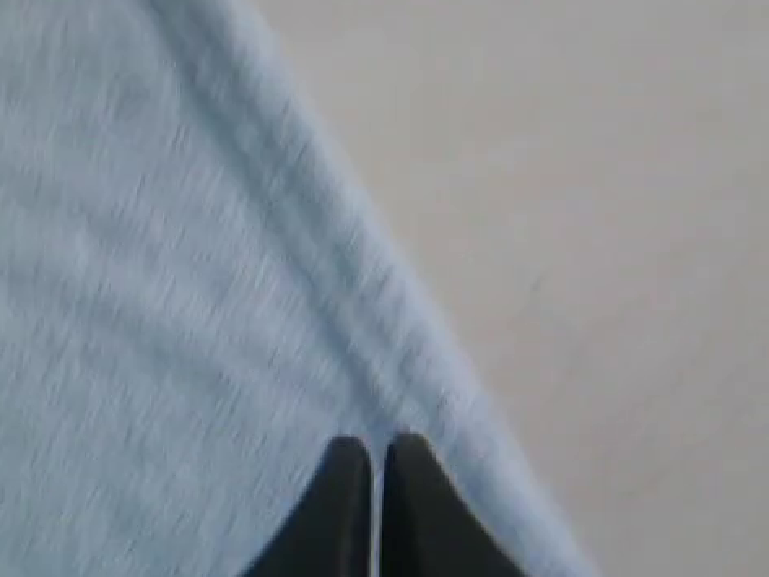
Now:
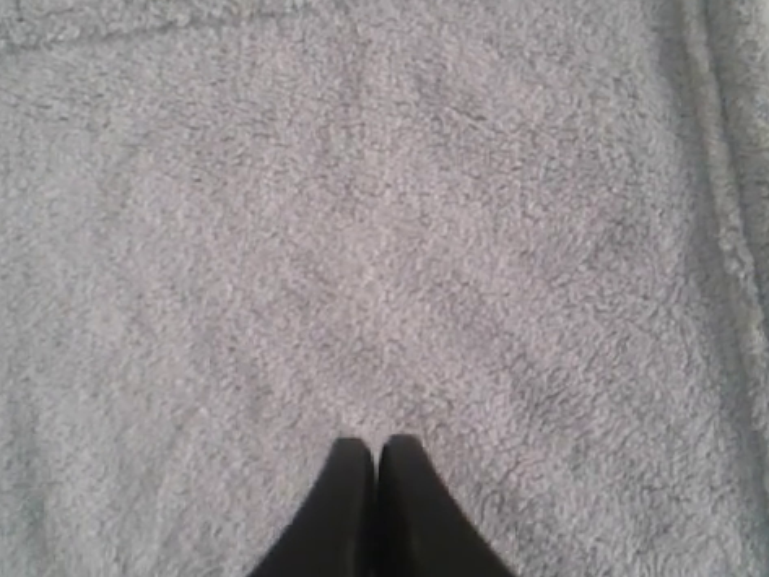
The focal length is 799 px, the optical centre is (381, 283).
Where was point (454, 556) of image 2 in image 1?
on the gripper
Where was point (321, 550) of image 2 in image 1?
on the gripper
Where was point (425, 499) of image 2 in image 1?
on the gripper
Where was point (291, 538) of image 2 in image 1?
on the gripper
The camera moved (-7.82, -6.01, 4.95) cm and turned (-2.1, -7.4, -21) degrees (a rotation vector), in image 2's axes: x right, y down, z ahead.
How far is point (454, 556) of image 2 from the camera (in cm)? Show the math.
Same point in image 1: it moves with the camera, so can't triangulate
Depth ≈ 8.3 cm
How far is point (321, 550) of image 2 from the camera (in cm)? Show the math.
Same point in image 1: it moves with the camera, so can't triangulate
Depth ≈ 8.4 cm
